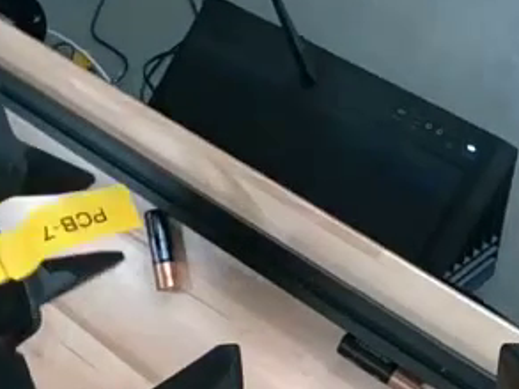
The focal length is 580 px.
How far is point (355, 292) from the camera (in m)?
0.301
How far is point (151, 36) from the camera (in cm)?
136.7
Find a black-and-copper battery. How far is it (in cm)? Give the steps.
Pixel: (162, 248)
Endpoints: (155, 209), (168, 289)
Size in the image = sqrt((168 - 155)^2 + (289 - 209)^2) = 81 px
True size ≈ 4.9 cm
Depth = focal length * true size / size in the image = 580 * 4.9 / 81 = 35.1 cm
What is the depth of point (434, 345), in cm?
28.9
